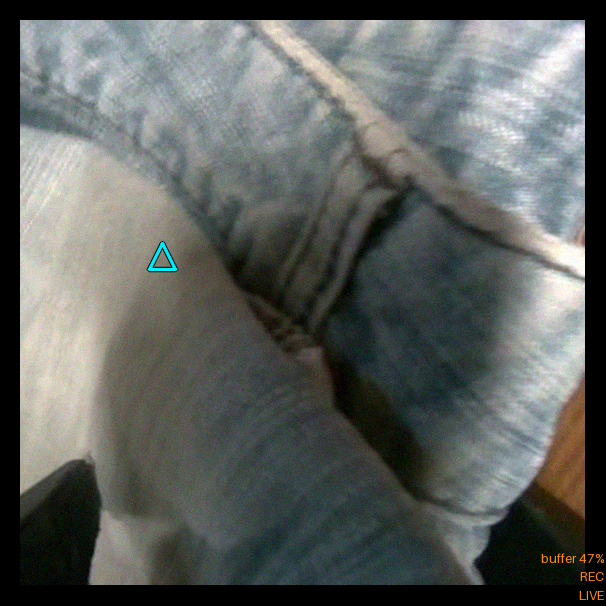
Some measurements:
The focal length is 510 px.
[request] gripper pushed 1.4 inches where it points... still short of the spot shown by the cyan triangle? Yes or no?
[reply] No
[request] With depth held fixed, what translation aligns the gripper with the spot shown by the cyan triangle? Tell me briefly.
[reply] Move the gripper 0.7 inches left and 1.6 inches up.
